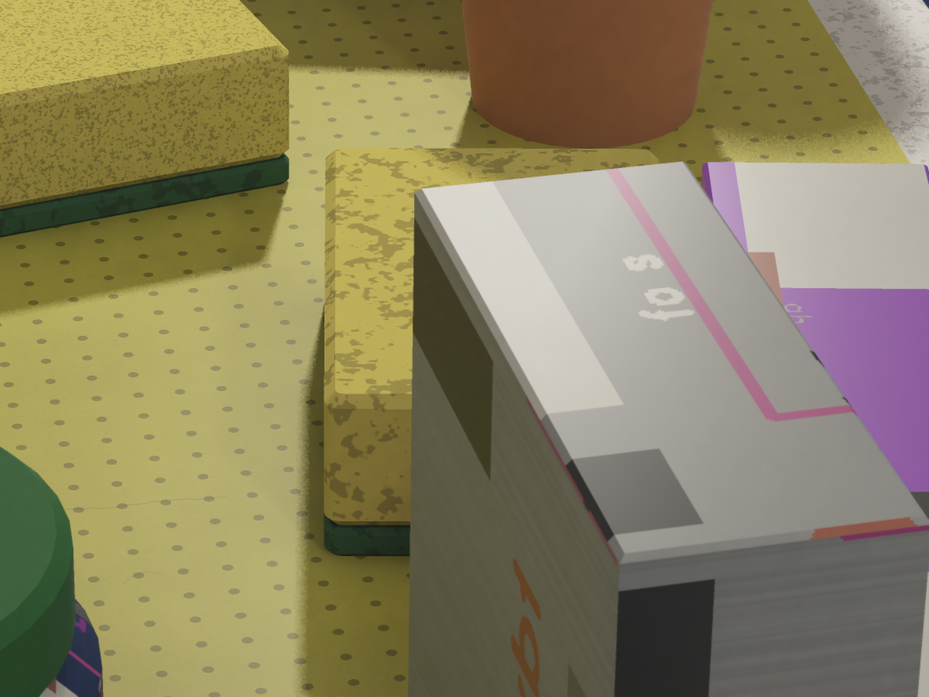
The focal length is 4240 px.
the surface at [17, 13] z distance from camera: 90 cm
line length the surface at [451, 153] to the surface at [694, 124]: 10 cm
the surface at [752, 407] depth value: 50 cm
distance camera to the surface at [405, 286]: 79 cm
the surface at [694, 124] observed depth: 93 cm
